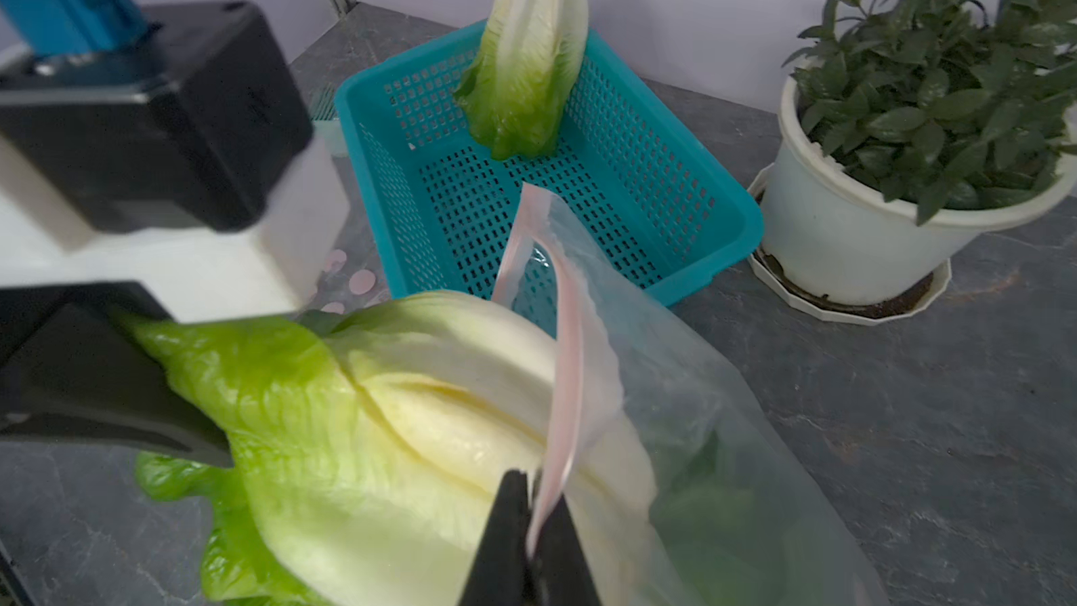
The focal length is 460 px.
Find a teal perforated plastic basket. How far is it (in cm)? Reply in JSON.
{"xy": [670, 216], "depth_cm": 40.4}
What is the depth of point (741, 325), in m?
0.392
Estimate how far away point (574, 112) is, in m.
0.518
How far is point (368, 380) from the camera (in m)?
0.118
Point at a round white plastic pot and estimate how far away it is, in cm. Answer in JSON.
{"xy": [851, 247], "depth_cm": 31.9}
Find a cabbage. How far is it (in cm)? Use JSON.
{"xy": [517, 81], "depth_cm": 44.3}
